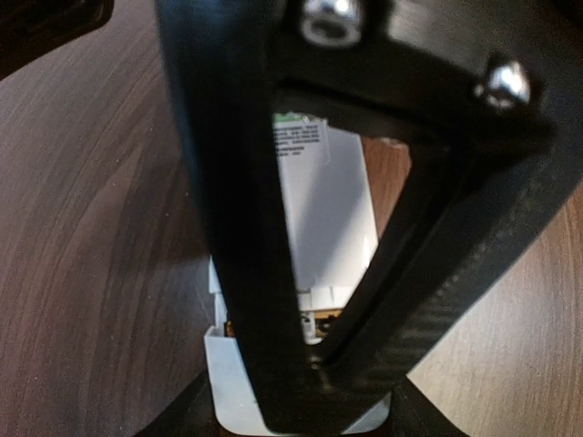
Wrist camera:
### Estimate the camera's range to the spot at pixel x=67, y=100. Answer in centimetres.
14.4

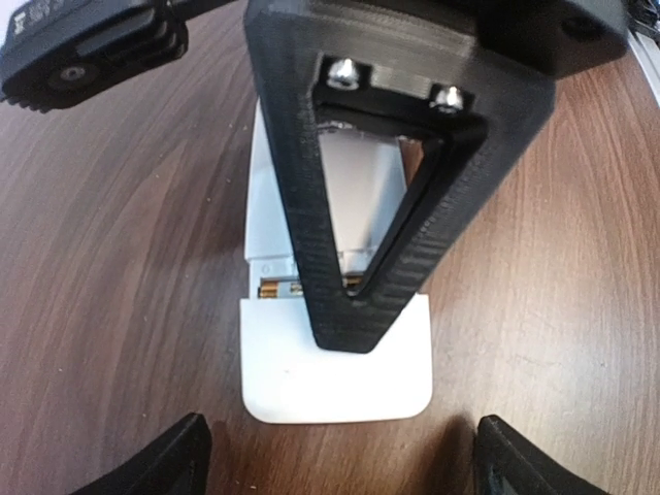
### Estimate the camera's range to the spot at pixel x=88, y=183. Answer in centimetres.
15.0

